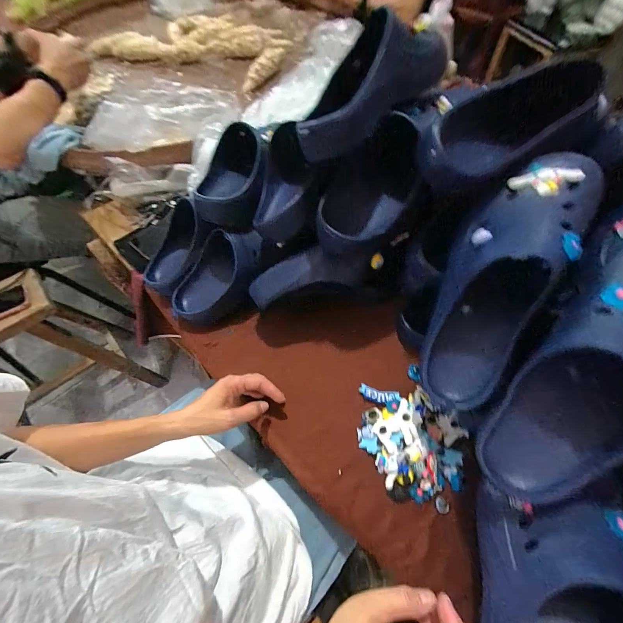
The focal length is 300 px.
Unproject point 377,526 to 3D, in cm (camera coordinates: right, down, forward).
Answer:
(8.5, 27.6, 36.8)

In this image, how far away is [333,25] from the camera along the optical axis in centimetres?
78.2

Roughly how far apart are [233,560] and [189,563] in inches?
3.71

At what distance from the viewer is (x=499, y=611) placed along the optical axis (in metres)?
0.283

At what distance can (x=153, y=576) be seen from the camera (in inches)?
10.30

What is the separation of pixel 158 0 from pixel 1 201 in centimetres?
119.3

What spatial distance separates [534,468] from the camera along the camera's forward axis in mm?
280

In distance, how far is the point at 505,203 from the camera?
0.342 meters

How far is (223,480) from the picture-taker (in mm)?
458

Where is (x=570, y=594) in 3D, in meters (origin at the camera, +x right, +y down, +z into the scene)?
(0.250, 0.273, 0.267)

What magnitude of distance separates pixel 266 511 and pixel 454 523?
260 millimetres

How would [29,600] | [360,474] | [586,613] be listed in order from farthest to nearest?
[360,474] > [586,613] > [29,600]

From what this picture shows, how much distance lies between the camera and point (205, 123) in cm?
62.0

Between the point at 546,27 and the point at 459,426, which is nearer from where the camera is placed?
the point at 459,426

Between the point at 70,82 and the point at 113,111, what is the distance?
0.491 m

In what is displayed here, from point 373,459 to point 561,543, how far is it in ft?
0.678

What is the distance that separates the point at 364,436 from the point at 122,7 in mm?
1899

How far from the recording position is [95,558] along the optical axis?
0.232 metres

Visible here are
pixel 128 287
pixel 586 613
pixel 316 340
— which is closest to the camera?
pixel 586 613

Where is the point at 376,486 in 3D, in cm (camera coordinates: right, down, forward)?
(8.7, 23.5, 38.8)

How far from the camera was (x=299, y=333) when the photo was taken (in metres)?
0.515

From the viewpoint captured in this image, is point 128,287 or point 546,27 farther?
point 546,27

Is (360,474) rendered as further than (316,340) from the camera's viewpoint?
No
